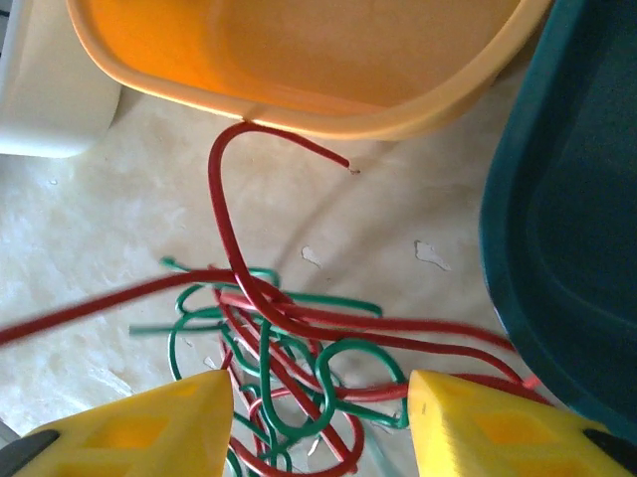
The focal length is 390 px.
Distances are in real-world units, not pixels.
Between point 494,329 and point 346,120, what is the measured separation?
10.1 cm

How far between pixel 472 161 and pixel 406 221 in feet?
0.112

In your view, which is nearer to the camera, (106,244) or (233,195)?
(233,195)

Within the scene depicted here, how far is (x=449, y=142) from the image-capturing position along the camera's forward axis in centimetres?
15.4

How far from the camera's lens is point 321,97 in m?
0.170

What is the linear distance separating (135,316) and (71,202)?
0.084m

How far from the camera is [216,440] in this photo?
80 millimetres

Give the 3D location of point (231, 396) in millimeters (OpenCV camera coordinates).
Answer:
(-21, 36, 92)

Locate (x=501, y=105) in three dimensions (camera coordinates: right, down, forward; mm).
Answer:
(69, -52, 147)

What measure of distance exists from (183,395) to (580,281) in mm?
133

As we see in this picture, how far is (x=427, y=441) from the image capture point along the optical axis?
8.1 centimetres

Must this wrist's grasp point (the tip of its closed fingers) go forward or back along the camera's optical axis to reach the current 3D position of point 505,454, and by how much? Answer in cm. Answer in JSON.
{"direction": "back", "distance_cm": 3.5}

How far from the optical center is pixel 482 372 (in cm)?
15.2

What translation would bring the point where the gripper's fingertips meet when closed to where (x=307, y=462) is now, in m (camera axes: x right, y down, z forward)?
(-0.006, 0.068, 0.089)

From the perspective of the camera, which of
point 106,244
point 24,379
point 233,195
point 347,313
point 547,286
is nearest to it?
point 547,286

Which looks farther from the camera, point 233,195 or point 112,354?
point 112,354

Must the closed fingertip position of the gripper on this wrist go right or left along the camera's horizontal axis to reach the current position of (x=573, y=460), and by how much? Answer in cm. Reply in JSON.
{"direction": "right", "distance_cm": 3.7}

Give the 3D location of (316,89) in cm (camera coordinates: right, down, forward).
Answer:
(-0.1, -6.7, 17.1)

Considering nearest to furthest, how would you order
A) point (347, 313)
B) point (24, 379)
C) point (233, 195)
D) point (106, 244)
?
point (347, 313), point (233, 195), point (106, 244), point (24, 379)

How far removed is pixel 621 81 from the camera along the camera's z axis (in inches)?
5.07

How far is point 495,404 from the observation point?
0.072m

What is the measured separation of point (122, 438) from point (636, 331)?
154 millimetres

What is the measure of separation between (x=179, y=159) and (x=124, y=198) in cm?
4.4

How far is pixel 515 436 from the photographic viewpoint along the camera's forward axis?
0.072m

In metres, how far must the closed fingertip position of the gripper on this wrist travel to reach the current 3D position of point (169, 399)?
0.035

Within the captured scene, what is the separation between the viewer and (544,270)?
139 millimetres

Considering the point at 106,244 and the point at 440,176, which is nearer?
the point at 440,176
